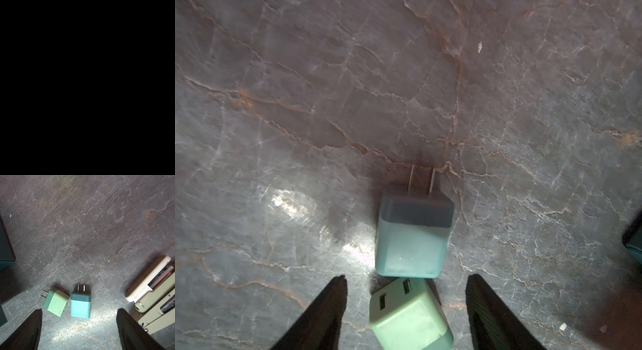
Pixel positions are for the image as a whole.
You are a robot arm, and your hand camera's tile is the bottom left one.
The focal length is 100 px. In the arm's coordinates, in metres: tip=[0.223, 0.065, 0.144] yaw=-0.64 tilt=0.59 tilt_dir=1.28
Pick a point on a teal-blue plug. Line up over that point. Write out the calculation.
Teal-blue plug: pixel (80, 304)
Where the gripper would land: (92, 287)
Error right in the picture ≈ -0.020 m
Error up in the picture ≈ -0.028 m
Picture right, in the arm's axes = (cos(yaw), sin(yaw)) = (cos(-0.64), sin(-0.64)) = (0.802, -0.597)
Picture up, in the arm's axes = (-sin(yaw), cos(yaw)) = (0.597, 0.802)
Move = error right × picture right + error up × picture up = -0.020 × (0.802, -0.597) + (-0.028) × (0.597, 0.802) = (-0.033, -0.011) m
Goal = tip + move = (0.223, 0.065) + (-0.033, -0.011) = (0.190, 0.054) m
Length of the move = √((-0.033)² + (-0.011)²) = 0.035 m
Lined up before the move (within 0.02 m)? 0.035 ≥ 0.02, so no
